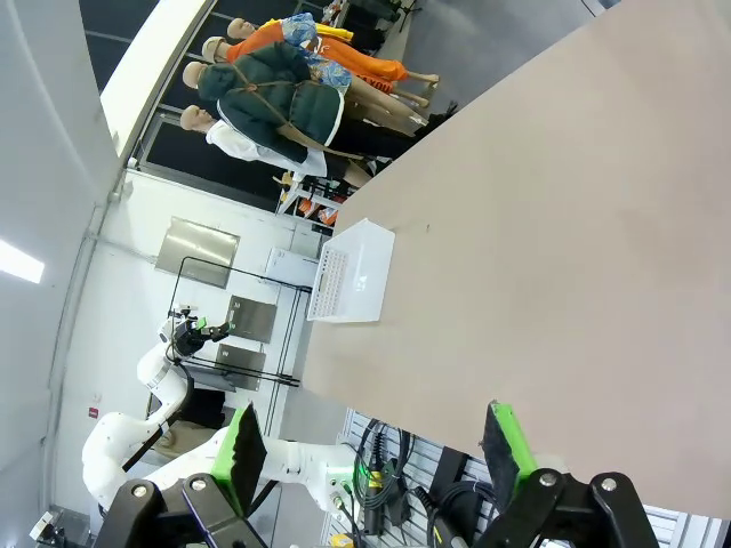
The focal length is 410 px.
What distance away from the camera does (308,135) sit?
2077 millimetres

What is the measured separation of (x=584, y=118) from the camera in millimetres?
443

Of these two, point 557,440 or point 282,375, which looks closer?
point 557,440

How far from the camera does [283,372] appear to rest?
424.9cm

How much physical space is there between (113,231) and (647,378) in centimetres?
451.7

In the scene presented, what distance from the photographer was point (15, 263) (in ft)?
6.807

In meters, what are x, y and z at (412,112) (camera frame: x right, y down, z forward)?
(0.289, -1.156, 2.527)

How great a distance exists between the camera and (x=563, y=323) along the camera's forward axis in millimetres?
416

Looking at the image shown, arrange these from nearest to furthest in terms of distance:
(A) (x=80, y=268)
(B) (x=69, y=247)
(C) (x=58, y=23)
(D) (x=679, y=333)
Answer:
1. (D) (x=679, y=333)
2. (C) (x=58, y=23)
3. (B) (x=69, y=247)
4. (A) (x=80, y=268)

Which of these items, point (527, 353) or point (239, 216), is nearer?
point (527, 353)

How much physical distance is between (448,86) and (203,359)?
10.964 ft

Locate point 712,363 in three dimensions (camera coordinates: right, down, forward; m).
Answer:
(0.278, 0.059, 0.250)

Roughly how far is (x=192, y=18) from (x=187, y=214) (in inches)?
94.27

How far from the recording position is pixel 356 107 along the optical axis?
7.928 ft

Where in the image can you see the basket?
[354, 271]

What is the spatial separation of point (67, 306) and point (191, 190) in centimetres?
179.0

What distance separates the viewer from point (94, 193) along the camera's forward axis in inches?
127.92

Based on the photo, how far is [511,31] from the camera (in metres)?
2.142
